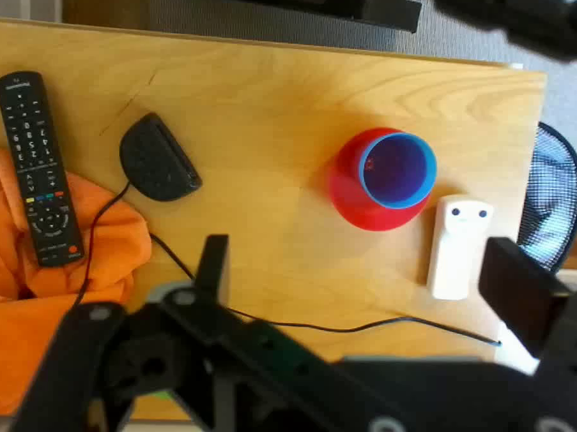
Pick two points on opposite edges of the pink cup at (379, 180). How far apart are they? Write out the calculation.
Real size ~ 11.5 cm
Opposite edges: (357, 227), (404, 132)
Size in pixels = sqrt((404 - 357)**2 + (227 - 132)**2) = 106 px
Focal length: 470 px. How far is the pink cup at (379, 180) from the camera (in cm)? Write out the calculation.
Depth = focal length * real size / size in pixels = 470 * 11.5 / 106 = 51.0 cm
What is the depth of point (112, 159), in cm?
55.0
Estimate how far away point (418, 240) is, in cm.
59.7
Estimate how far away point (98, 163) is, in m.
0.55
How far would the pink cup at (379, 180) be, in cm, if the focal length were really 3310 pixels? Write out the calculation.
Depth = focal length * real size / size in pixels = 3310 * 11.5 / 106 = 359.1 cm
